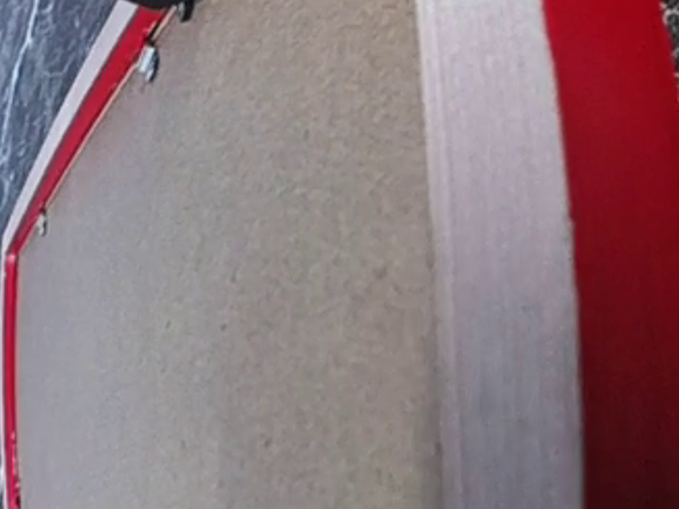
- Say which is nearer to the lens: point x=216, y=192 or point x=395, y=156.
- point x=395, y=156
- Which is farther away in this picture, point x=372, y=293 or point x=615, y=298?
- point x=372, y=293
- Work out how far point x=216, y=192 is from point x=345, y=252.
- That's roughly 4.7 centimeters.
